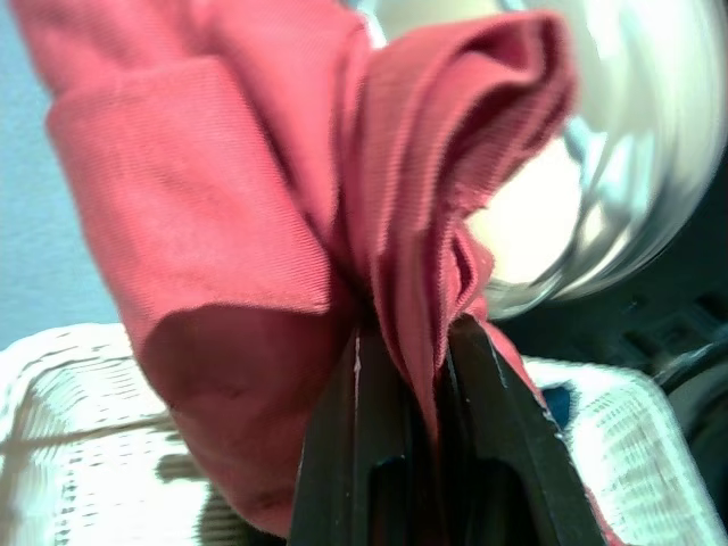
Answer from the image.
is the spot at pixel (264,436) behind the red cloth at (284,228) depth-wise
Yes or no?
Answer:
yes
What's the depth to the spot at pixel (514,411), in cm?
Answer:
6.9 centimeters
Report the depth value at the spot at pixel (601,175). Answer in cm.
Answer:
25.3 centimeters
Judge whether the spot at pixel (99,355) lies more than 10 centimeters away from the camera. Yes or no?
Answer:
yes
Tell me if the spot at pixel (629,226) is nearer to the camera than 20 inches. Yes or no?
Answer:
yes
